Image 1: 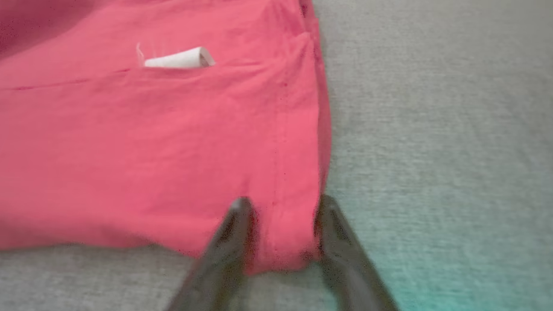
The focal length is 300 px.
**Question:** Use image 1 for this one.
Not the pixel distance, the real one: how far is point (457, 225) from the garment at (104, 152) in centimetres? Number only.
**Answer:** 13.4

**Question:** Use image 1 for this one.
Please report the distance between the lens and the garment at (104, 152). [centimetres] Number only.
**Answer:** 12.3

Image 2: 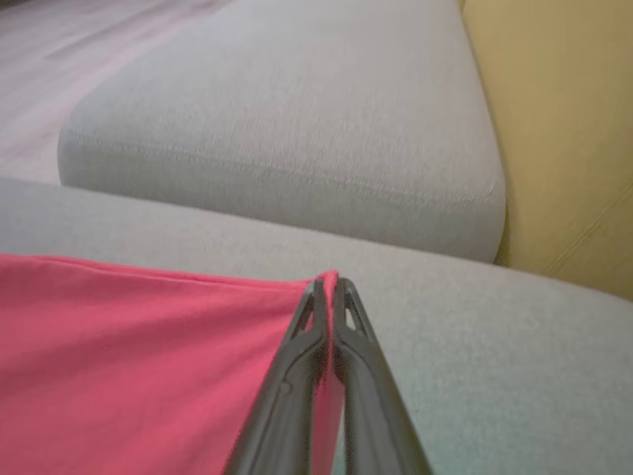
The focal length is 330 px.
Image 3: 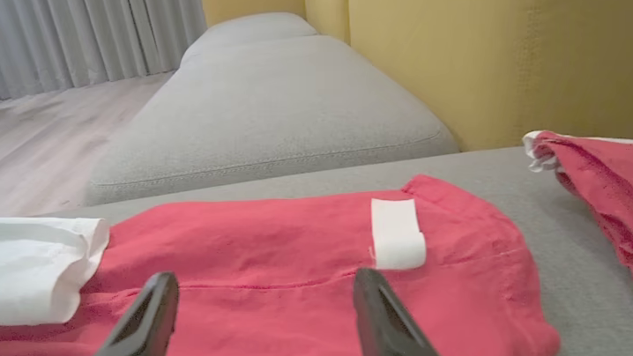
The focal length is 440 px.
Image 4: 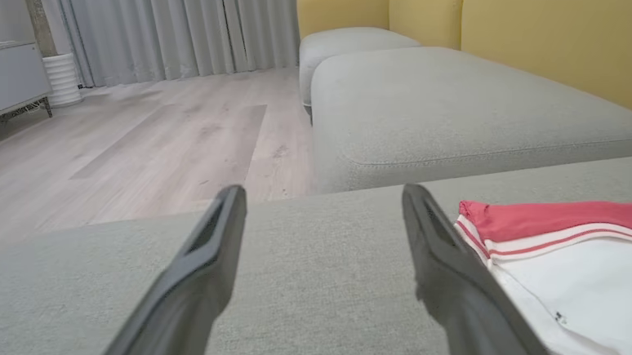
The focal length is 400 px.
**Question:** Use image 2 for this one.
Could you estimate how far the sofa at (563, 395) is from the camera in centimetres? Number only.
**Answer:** 15.6

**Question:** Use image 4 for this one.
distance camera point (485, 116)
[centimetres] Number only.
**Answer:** 64.9

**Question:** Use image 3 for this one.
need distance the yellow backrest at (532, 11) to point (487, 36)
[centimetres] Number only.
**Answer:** 6.8

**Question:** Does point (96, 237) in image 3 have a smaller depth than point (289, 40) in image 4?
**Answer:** Yes.

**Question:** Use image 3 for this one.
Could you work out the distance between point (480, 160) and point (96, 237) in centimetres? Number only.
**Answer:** 34.8

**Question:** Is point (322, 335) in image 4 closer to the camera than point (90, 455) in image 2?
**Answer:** No.

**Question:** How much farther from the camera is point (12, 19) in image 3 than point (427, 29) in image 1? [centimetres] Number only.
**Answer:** 308.5

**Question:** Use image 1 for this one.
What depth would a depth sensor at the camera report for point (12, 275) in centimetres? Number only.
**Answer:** 9.2

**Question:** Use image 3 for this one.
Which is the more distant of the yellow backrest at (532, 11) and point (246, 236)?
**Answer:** yellow backrest at (532, 11)

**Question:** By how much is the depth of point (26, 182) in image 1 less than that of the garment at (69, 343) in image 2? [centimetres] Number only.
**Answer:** 3.4

